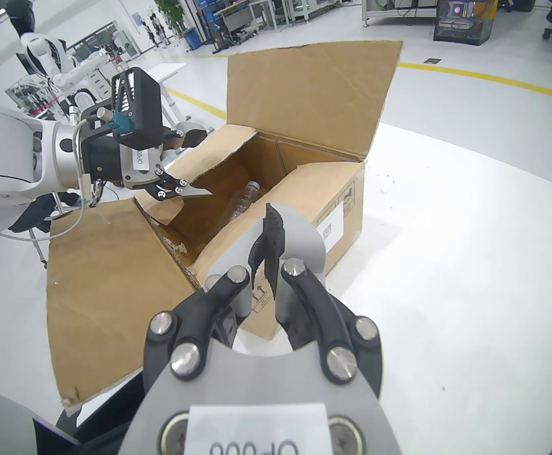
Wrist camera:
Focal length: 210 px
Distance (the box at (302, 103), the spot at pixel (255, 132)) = 10.3 cm.
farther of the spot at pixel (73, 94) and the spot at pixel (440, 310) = The spot at pixel (73, 94).
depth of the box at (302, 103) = 27.4 cm.
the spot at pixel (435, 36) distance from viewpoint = 184.4 cm.
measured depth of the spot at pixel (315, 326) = 6.9 cm.
